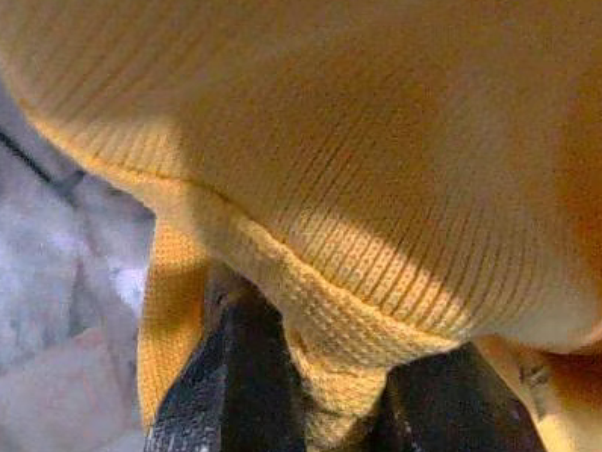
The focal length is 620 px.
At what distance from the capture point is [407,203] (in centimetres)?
6.1

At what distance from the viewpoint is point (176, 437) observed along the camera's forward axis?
61mm

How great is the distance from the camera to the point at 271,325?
0.068 meters

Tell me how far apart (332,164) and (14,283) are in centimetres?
115.8

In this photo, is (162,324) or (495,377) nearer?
(495,377)

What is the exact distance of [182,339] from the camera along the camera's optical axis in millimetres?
107

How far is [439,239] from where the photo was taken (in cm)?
6.1

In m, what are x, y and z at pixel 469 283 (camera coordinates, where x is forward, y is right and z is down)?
(0.062, 0.017, 0.006)

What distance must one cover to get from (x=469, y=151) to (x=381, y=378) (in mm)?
25

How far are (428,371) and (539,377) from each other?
0.041 m

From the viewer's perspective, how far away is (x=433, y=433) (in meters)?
0.061

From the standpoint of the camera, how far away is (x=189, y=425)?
0.061m

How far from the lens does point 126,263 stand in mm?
1034

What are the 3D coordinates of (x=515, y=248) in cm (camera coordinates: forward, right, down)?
(6.5, 2.2, 0.2)

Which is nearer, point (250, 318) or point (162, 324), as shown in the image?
point (250, 318)

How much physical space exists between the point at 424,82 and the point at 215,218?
0.025 m

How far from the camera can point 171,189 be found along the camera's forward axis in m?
0.060

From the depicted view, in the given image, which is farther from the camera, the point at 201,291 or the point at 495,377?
the point at 201,291

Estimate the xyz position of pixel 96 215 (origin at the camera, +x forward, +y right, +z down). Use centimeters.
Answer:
(111.9, -37.7, -2.0)

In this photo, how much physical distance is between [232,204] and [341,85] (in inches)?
0.62
